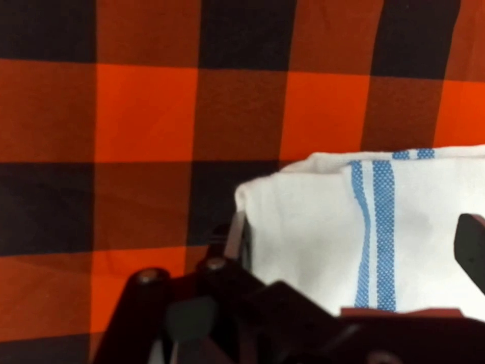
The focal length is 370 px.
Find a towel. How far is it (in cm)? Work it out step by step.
Pixel: (428, 204)
Opposite edges: (414, 149), (423, 308)
Apparent span = √((423 − 414)² + (308 − 149)²) = 159 px
Actual span ≈ 8.6 cm
Depth = focal length × actual span ÷ apparent span = 370 × 8.6 ÷ 159 = 20.0 cm
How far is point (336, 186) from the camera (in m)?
0.18
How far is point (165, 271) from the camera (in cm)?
11.0
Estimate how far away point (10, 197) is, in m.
0.15
